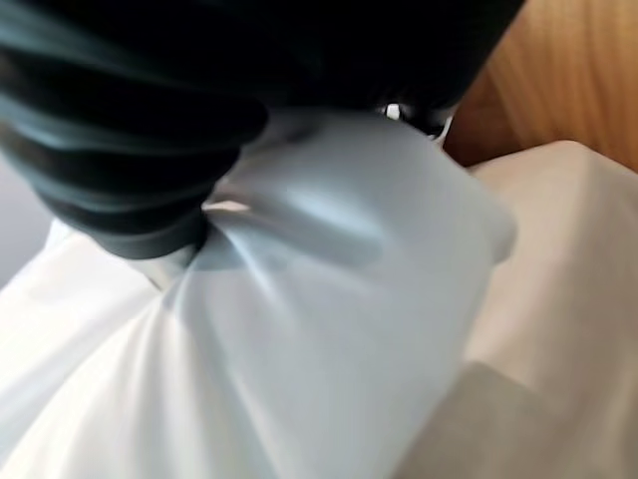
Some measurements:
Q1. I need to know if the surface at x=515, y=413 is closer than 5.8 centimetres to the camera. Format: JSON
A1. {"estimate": false}

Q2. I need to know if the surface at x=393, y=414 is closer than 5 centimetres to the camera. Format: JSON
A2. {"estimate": false}

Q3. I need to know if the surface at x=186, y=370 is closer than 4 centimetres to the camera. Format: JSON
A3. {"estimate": false}

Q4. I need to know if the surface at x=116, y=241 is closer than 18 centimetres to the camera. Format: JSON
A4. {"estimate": true}

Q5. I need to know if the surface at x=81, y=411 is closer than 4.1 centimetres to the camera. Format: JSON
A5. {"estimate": false}

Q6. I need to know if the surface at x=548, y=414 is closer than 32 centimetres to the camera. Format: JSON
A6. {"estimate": true}

